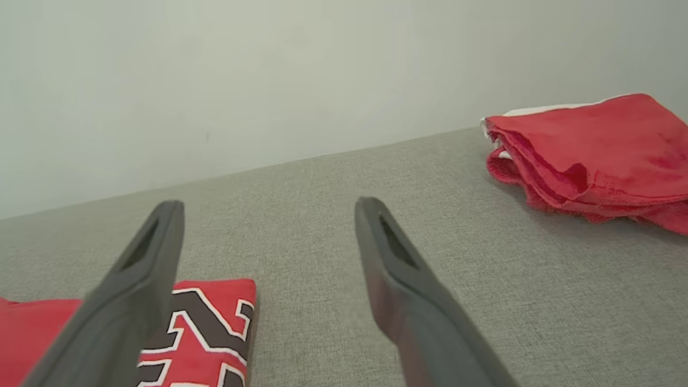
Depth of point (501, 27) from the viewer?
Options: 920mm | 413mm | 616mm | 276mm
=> 616mm
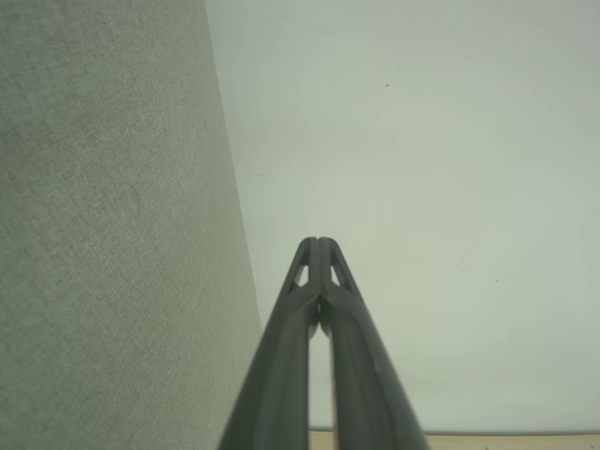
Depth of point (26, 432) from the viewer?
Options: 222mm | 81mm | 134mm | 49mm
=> 134mm
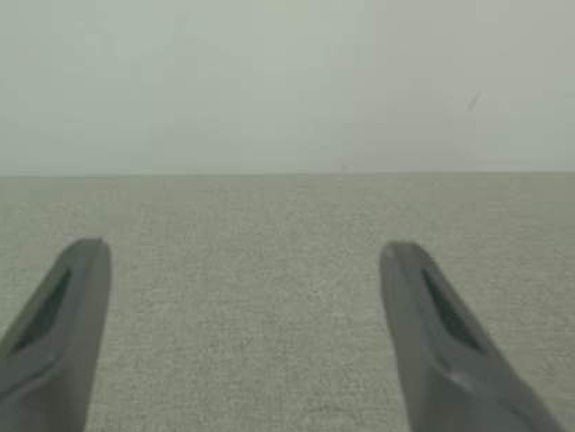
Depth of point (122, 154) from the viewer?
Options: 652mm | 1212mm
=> 652mm
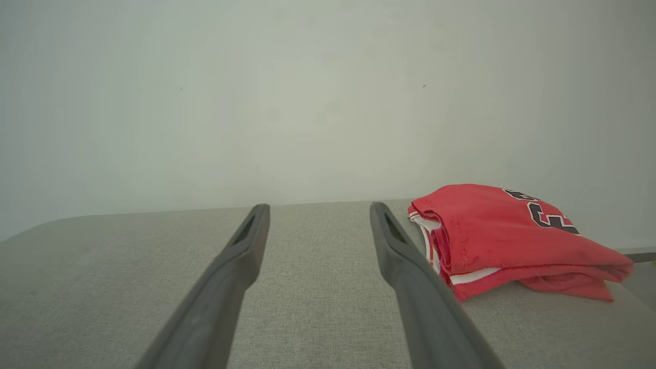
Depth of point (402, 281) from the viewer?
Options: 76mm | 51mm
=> 76mm
